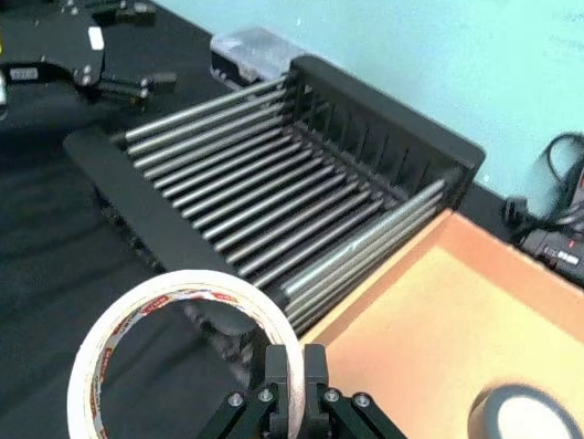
1. Need the camera-distance difference: point (225, 77) minus point (61, 301).
[A] 0.400 metres
[B] 0.146 metres
[C] 0.242 metres
[D] 0.661 metres
C
2. Need the camera-distance difference: point (382, 288) minus point (225, 436).
[A] 0.085 metres
[B] 0.203 metres
[C] 0.131 metres
B
3. Need the camera-distance difference: point (464, 0) minus point (273, 378).
[A] 0.134 metres
[B] 0.243 metres
[C] 0.074 metres
B
4. Now find how far point (382, 288) is from point (225, 77).
[A] 0.690 metres
[B] 0.190 metres
[C] 0.100 metres
[D] 0.362 metres
D
